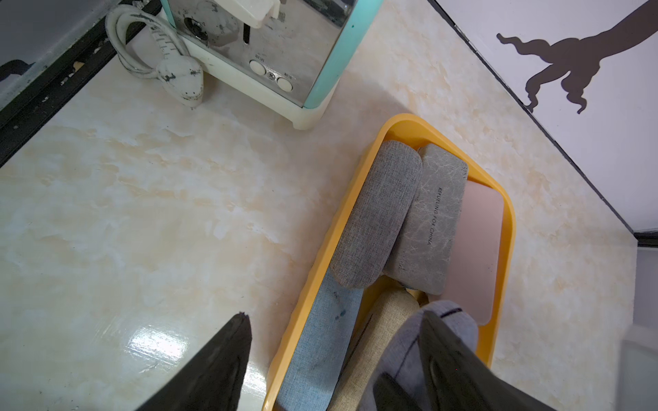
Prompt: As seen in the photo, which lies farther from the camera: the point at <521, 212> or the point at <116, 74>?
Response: the point at <521, 212>

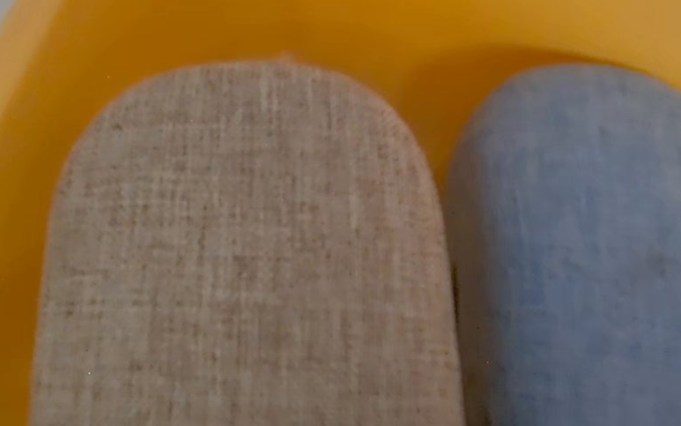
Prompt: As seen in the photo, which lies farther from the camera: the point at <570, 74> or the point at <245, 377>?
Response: the point at <570, 74>

